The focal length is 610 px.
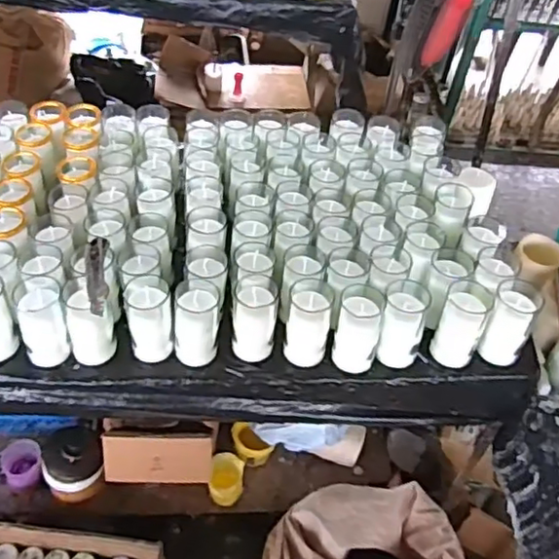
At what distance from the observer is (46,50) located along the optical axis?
2.03 m

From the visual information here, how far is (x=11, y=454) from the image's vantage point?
121.9cm

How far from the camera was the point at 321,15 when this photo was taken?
1.84 m

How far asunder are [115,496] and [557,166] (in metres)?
2.06

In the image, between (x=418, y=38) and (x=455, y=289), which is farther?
(x=418, y=38)

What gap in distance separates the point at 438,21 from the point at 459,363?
2.611 feet

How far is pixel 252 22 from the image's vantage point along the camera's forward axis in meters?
1.86

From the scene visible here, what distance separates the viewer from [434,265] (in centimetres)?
96.3

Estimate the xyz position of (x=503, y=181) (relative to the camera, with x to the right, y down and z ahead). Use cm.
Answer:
(86.1, -38.4, 234.6)

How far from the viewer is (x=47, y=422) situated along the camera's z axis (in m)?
1.27

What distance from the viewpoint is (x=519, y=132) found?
2.48 meters

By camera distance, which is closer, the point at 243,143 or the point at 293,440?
the point at 243,143

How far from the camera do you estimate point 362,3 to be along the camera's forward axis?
104.84 inches

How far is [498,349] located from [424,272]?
0.16 meters

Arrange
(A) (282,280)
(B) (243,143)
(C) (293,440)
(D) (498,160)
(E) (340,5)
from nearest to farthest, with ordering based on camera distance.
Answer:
(A) (282,280) → (B) (243,143) → (C) (293,440) → (E) (340,5) → (D) (498,160)

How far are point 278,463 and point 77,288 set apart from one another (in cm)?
65.3

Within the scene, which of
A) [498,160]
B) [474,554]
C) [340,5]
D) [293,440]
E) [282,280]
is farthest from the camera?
[498,160]

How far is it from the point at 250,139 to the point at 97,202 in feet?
1.04

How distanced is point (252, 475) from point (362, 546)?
0.26 m

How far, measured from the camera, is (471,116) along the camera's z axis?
2431 millimetres

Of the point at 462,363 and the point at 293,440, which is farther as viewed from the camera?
the point at 293,440

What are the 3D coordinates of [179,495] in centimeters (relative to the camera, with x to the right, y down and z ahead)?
(-20.1, 42.4, 126.1)

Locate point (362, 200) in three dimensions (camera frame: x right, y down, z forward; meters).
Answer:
(0.144, -0.141, 1.054)
